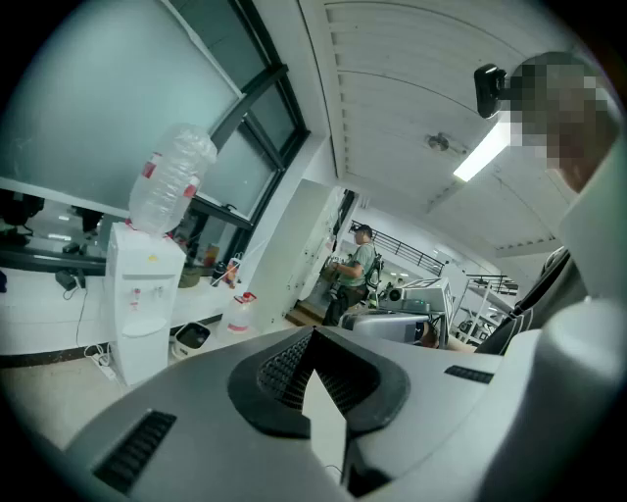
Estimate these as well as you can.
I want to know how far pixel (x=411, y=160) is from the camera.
~178 centimetres
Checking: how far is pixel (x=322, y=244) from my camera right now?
~220 centimetres
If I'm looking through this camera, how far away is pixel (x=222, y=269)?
~131 centimetres
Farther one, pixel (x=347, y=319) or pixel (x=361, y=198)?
Pixel (x=361, y=198)
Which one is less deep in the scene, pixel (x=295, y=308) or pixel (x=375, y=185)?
Pixel (x=295, y=308)
